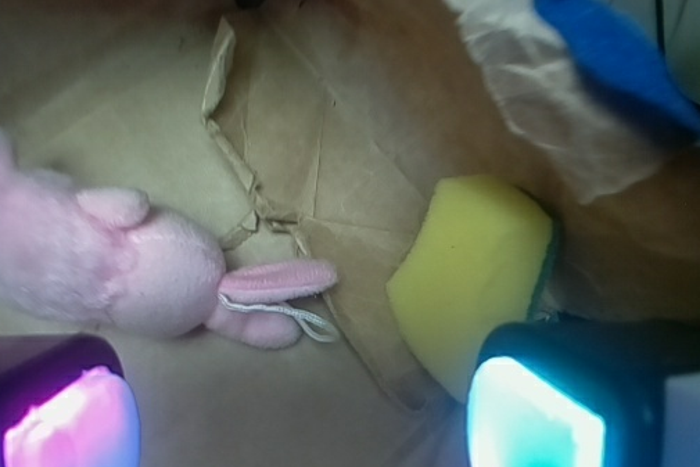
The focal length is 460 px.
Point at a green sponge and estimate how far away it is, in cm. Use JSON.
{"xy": [476, 266], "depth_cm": 12.0}
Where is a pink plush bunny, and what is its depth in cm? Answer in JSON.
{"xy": [70, 252], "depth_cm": 10.5}
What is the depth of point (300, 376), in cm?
14.6
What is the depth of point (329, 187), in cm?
16.3
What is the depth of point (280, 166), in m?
0.158
